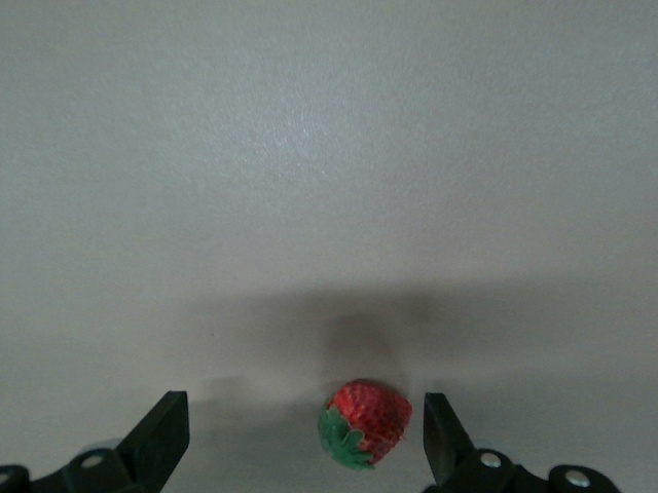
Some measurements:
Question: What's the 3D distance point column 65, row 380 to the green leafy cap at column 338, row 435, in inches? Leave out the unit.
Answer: 4.9

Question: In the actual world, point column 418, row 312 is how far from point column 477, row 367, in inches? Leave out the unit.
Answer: 1.4

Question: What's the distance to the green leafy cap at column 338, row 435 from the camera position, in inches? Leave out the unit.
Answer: 6.0

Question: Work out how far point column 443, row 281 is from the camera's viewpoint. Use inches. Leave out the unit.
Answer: 6.6

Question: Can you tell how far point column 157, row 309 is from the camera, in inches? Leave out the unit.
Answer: 6.8

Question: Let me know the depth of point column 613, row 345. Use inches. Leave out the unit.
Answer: 6.5

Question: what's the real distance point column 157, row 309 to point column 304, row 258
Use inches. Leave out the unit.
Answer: 2.7

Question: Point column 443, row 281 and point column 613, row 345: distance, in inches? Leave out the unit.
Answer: 3.0

